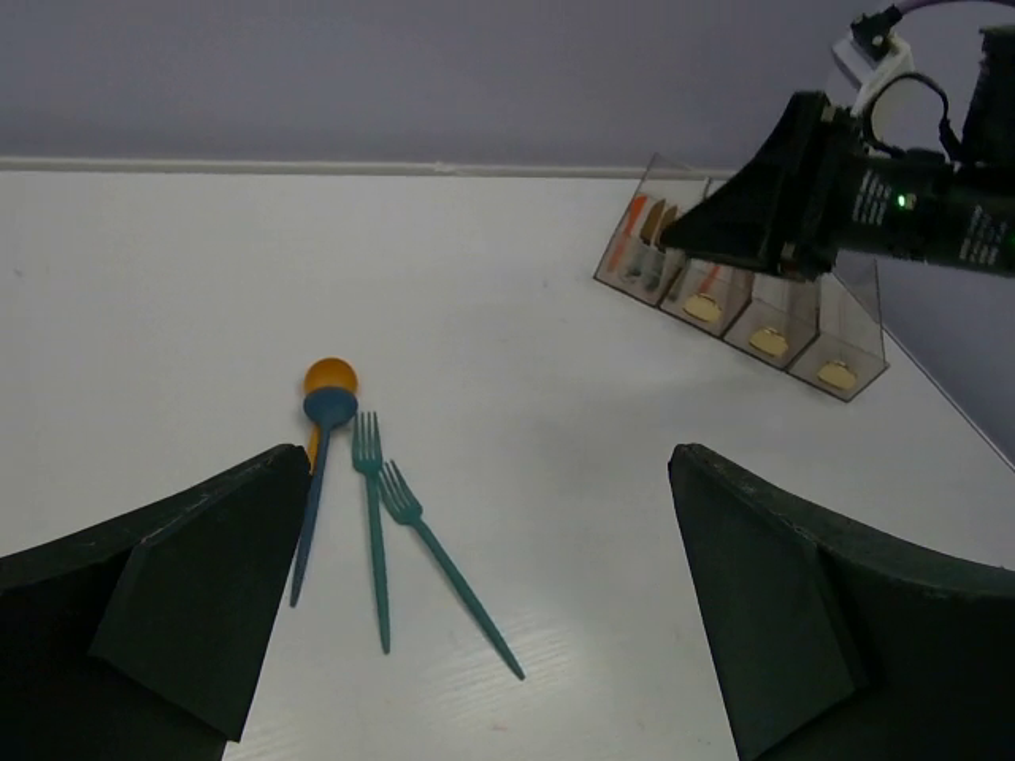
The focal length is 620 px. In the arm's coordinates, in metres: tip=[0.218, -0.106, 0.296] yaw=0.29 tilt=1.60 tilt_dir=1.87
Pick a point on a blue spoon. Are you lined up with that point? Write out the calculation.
Blue spoon: at (329, 408)
Going straight down, the gripper lands at: (371, 731)
Offset right in the image ≈ -0.065 m
Offset up in the image ≈ 0.215 m
Image right, in the arm's axes = (cos(yaw), sin(yaw)) = (cos(0.29), sin(0.29)) = (0.958, 0.286)
Image up, in the arm's axes = (-sin(yaw), cos(yaw)) = (-0.286, 0.958)
Move = offset right × image right + offset up × image up = -0.065 × (0.958, 0.286) + 0.215 × (-0.286, 0.958) = (-0.124, 0.187) m
Target = tip + move = (0.218, -0.106) + (-0.124, 0.187) = (0.094, 0.081) m
Length of the move = √((-0.124)² + 0.187²) = 0.224 m
Lined up (within 0.02 m)? 0.224 ≥ 0.02, so no
